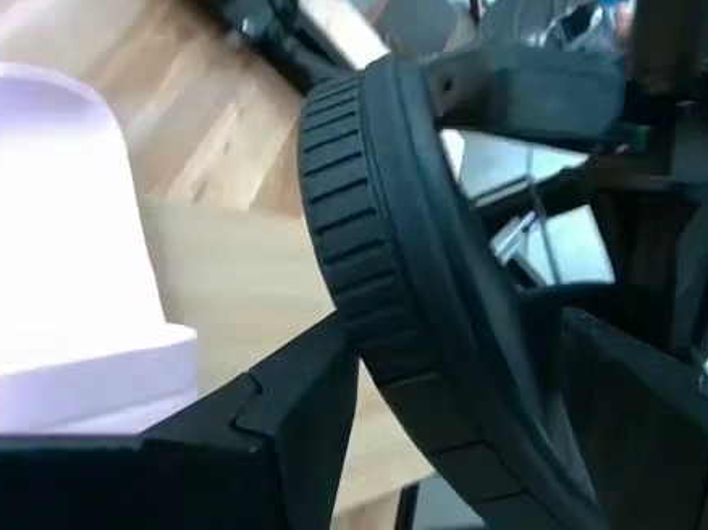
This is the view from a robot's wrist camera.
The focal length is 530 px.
(1) 9 inches forward along the gripper axis — would that still leave it short of the pink slide at (31,256)?
A) No
B) Yes
Solution: A)
(2) What's the distance between the gripper's fingertips and the held slide at (383,256)?
A) 0.7 inches
B) 3.1 inches
C) 1.9 inches
D) 1.2 inches
Solution: D)
(3) Determine if the pink slide at (31,256) is positioned left of the end effector.
A) No
B) Yes
Solution: B)
